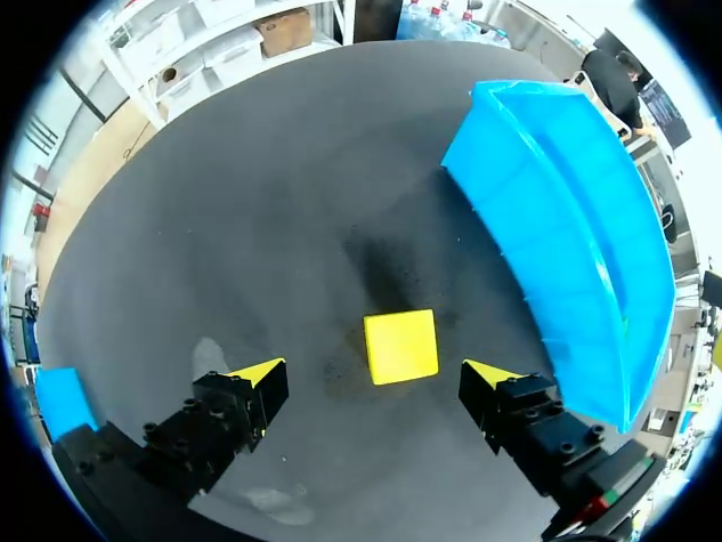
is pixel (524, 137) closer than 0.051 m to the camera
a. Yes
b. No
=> b
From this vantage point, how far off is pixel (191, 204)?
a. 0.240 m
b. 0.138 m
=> b
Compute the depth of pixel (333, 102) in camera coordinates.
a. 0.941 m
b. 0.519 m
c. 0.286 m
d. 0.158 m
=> d
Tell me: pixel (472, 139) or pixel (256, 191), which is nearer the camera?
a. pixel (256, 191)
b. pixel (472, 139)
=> b
